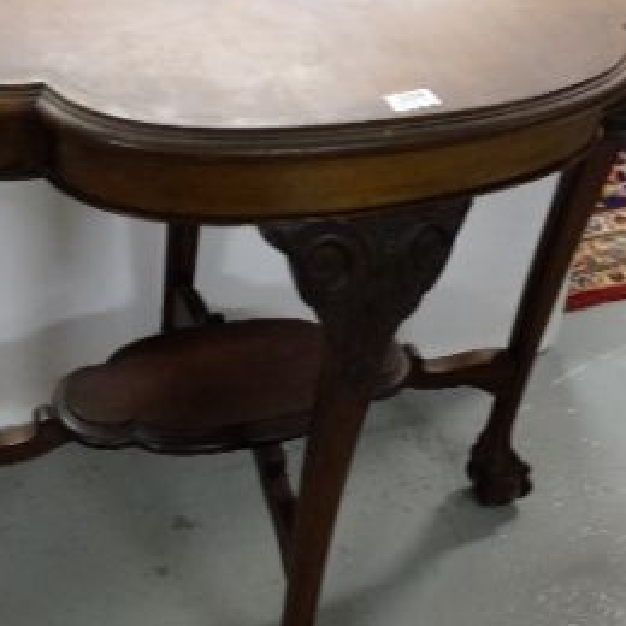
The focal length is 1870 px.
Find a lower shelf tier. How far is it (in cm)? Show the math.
Position in the image: (205, 388)
Opposite edges: (56, 410), (408, 357)
Size in the image = √((408 − 56)² + (410 − 357)²) = 356 px
Actual size ≈ 42.5 cm
Depth = focal length × actual size ÷ size in the image = 1870 × 42.5 ÷ 356 = 223.2 cm
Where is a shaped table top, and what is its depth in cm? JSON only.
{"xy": [261, 6], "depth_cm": 177.4}
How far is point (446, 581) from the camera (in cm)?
233.2
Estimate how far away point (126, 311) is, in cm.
245.9
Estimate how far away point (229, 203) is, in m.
1.653
